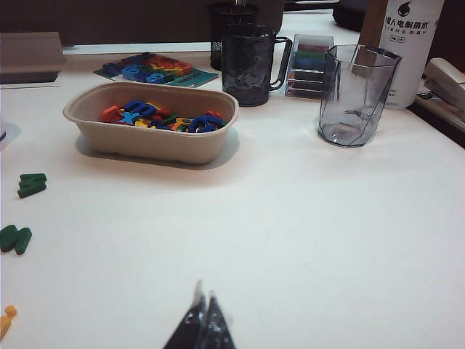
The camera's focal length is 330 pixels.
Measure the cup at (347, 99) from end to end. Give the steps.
Actual span ≈ 12.1 cm
Endpoints: (333, 143), (366, 46)
Apparent span = √((366 − 333)² + (143 − 46)²) = 102 px
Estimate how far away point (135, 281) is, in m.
0.24
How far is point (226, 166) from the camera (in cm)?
36.5
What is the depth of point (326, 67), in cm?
37.3
